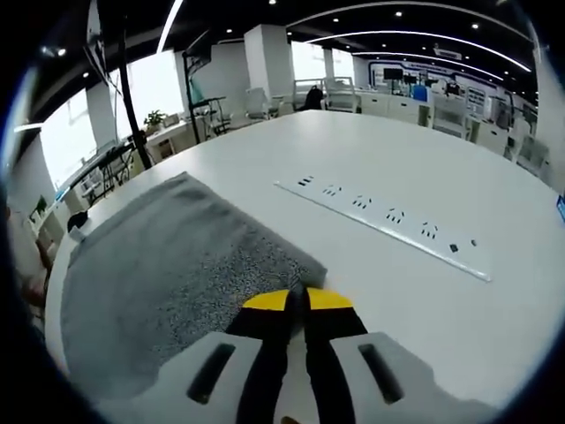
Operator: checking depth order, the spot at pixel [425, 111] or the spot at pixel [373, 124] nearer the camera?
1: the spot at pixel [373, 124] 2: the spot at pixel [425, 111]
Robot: 1
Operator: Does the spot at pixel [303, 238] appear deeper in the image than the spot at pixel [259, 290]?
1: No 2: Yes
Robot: 2
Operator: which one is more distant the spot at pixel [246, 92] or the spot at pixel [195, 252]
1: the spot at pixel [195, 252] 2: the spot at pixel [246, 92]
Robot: 2
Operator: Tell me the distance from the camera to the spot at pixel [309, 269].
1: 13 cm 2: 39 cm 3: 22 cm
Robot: 1
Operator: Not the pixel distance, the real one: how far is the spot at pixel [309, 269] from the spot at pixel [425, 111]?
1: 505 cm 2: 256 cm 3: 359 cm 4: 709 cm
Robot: 2
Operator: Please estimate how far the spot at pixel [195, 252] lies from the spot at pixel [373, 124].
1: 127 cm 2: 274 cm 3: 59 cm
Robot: 3
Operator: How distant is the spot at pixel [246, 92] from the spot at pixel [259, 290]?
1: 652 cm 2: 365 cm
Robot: 2
